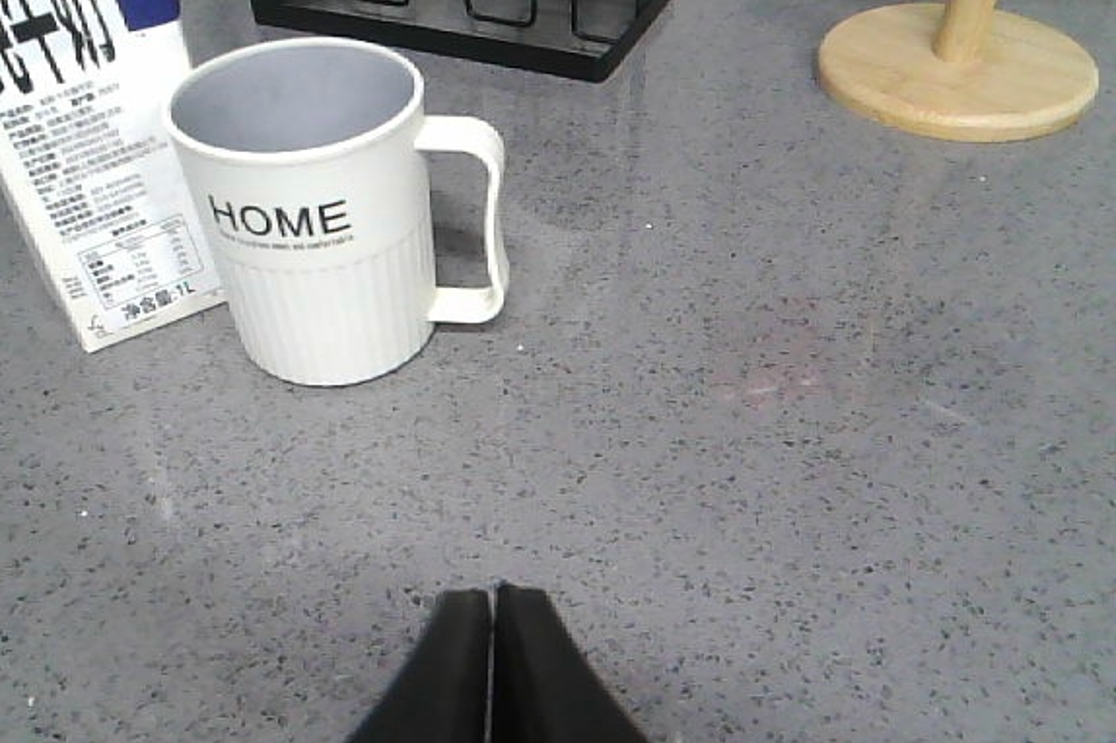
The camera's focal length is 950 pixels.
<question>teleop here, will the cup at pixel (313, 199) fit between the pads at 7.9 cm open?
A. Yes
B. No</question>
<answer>B. No</answer>
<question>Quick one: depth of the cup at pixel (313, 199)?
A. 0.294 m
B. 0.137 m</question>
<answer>A. 0.294 m</answer>
